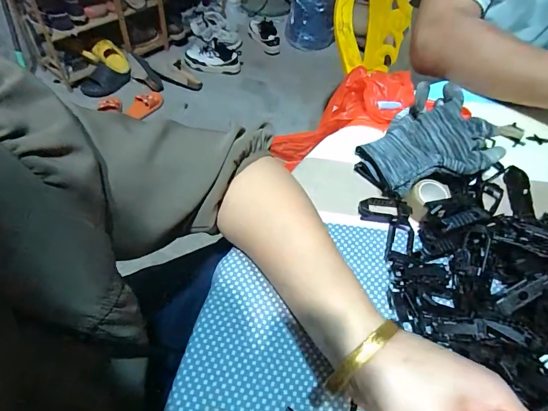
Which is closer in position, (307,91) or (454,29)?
(454,29)

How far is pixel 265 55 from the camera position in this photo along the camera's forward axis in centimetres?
212.4

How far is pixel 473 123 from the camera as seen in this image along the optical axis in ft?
1.252

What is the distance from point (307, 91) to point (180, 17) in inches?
33.29

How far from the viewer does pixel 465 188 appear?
1.220ft

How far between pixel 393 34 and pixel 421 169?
98.8 cm

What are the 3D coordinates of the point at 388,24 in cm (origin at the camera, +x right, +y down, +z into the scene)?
(37.3, -58.9, 113.7)

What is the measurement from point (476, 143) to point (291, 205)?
0.747 ft

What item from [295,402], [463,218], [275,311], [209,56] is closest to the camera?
[295,402]

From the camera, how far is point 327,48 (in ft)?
6.752

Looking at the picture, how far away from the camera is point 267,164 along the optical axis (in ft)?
0.969

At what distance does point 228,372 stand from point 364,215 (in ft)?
0.626

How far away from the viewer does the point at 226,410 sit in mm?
242

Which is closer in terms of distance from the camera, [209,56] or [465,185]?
[465,185]

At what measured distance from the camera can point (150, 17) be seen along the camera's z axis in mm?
1792

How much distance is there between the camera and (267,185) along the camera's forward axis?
0.924ft

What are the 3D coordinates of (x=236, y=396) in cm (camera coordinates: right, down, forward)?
(-2.7, 13.6, 24.8)

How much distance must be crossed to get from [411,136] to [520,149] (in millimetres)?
163

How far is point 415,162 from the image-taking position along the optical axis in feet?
1.183

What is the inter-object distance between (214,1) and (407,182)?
244.2 cm

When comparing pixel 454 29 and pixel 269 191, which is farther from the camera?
pixel 454 29

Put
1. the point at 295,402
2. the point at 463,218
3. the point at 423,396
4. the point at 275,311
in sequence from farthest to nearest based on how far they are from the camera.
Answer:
1. the point at 463,218
2. the point at 275,311
3. the point at 295,402
4. the point at 423,396

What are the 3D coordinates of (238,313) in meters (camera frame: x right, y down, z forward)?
(-0.029, 0.088, 0.284)
